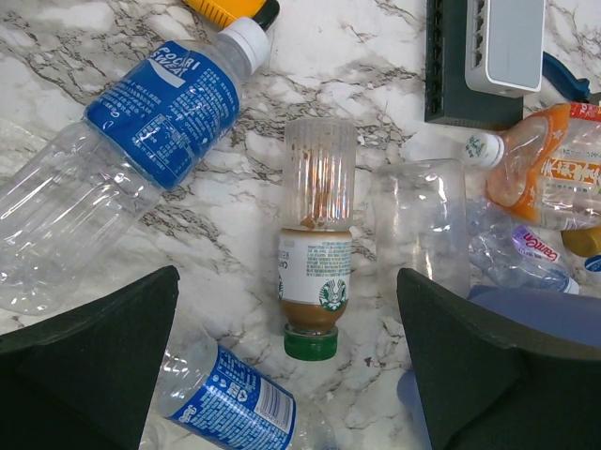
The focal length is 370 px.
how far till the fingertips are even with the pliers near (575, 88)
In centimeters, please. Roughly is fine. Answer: Around 29 centimeters.
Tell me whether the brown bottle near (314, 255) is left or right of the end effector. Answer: Right.
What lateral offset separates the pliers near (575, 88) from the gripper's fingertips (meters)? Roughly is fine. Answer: Right: 0.30 meters.
